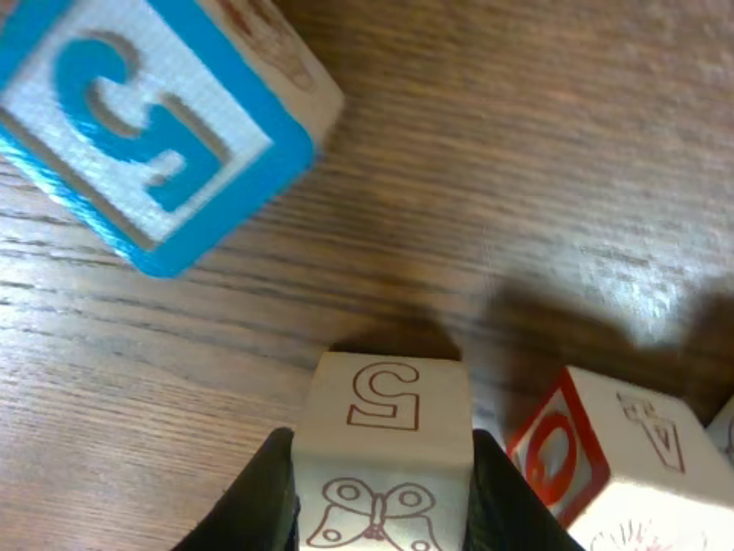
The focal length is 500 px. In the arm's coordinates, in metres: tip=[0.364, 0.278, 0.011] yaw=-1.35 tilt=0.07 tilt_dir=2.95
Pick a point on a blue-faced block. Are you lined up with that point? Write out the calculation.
Blue-faced block: at (158, 104)
Where the gripper would land: (378, 456)
Error right in the image ≈ -0.024 m
Error up in the image ≈ 0.066 m
Image right, in the arm's axes = (cos(yaw), sin(yaw)) = (cos(-1.35), sin(-1.35)) = (0.219, -0.976)
Image up, in the arm's axes = (-sin(yaw), cos(yaw)) = (0.976, 0.219)
Move = error right × image right + error up × image up = -0.024 × (0.219, -0.976) + 0.066 × (0.976, 0.219) = (0.059, 0.038) m
Target = tip + move = (0.364, 0.278) + (0.059, 0.038) = (0.423, 0.316) m
Length of the move = √(0.059² + 0.038²) = 0.070 m
Lined up (within 0.02 m)? 0.070 ≥ 0.02, so no
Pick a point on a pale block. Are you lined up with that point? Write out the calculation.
Pale block: at (381, 444)
Where the gripper would land: (378, 456)
Error right in the image ≈ 0.001 m
Error up in the image ≈ 0.012 m
Image right, in the arm's axes = (cos(yaw), sin(yaw)) = (cos(-1.35), sin(-1.35)) = (0.219, -0.976)
Image up, in the arm's axes = (-sin(yaw), cos(yaw)) = (0.976, 0.219)
Move = error right × image right + error up × image up = 0.001 × (0.219, -0.976) + 0.012 × (0.976, 0.219) = (0.012, 0.002) m
Target = tip + move = (0.364, 0.278) + (0.012, 0.002) = (0.376, 0.280) m
Length of the move = √(0.012² + 0.002²) = 0.012 m
Lined up (within 0.02 m)? 0.012 < 0.02, so yes
